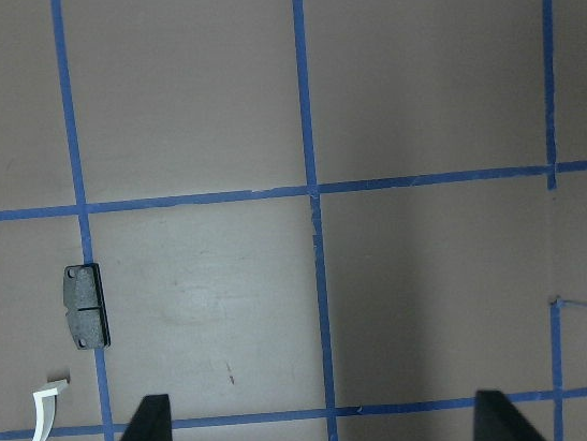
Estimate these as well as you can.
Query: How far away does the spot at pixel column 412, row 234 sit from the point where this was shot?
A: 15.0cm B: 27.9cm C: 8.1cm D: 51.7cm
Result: D
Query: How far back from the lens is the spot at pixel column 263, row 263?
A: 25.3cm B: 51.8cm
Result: B
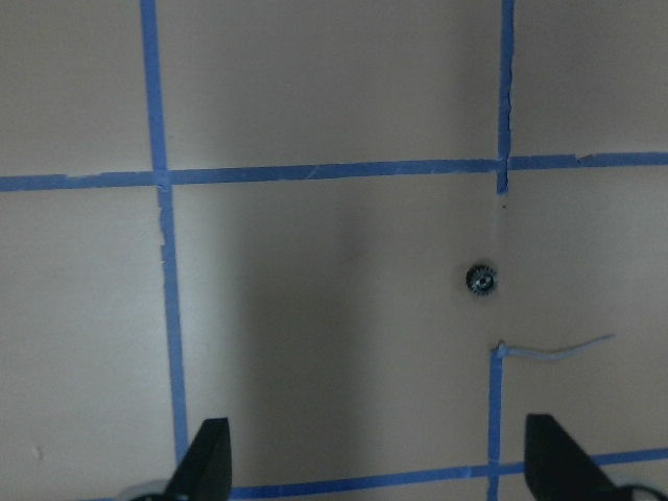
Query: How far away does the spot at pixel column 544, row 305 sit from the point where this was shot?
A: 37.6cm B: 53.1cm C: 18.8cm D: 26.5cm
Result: A
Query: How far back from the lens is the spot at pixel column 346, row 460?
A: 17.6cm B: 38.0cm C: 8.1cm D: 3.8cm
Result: B
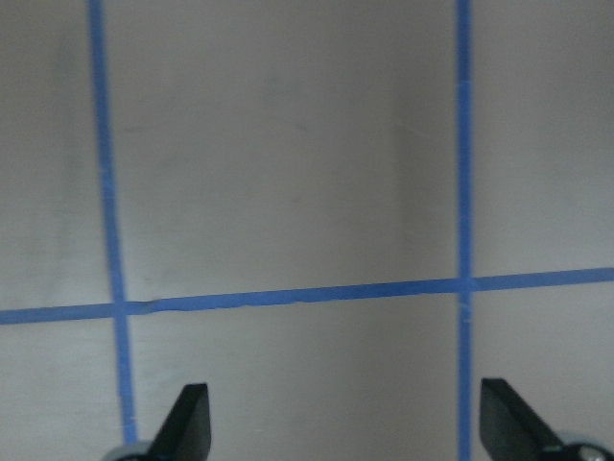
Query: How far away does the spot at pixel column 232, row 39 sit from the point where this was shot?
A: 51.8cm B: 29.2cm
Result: B
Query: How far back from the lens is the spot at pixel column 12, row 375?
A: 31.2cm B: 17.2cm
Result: A
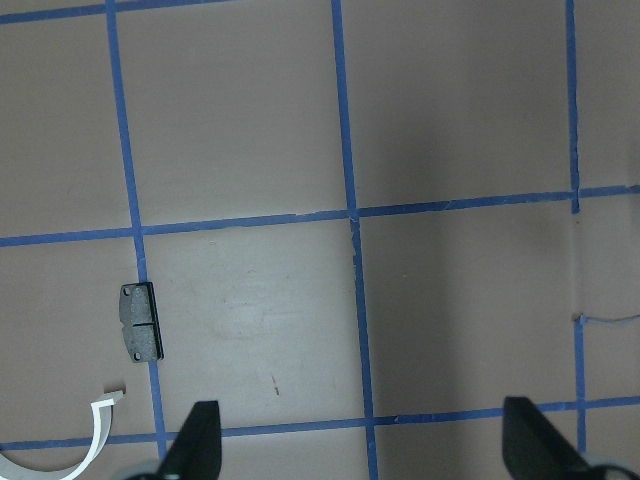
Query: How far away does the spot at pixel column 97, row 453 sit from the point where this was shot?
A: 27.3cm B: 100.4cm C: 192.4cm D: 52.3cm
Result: D
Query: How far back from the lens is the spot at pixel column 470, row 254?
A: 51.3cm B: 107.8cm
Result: A
